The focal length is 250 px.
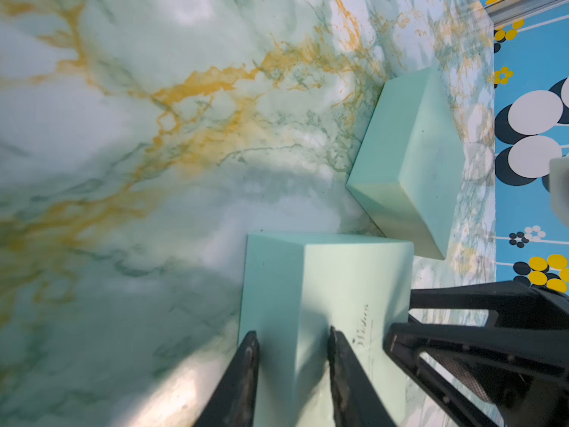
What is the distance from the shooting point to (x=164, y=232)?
0.09 metres

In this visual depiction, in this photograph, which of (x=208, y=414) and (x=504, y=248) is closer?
(x=208, y=414)

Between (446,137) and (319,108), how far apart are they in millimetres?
114

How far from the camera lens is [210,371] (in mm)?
104

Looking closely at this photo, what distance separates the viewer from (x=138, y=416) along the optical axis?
87 millimetres

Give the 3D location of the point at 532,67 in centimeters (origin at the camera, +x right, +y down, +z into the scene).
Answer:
(49.1, -27.1, 48.8)

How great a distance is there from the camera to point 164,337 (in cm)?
9.2

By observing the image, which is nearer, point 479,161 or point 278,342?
point 278,342

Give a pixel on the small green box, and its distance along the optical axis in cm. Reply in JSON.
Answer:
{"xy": [340, 287], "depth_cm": 10.3}

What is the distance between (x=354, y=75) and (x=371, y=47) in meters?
0.03

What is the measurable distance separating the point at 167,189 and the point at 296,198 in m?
0.07

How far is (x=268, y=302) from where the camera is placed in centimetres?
9.9

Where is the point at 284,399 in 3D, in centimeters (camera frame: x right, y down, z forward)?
(0.0, 6.0, 9.0)

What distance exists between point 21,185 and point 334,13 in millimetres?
169

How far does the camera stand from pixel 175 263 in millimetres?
93

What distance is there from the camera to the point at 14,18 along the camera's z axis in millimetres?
64

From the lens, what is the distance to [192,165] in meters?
0.10

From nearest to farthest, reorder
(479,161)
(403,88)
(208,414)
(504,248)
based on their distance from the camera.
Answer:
(208,414)
(403,88)
(479,161)
(504,248)
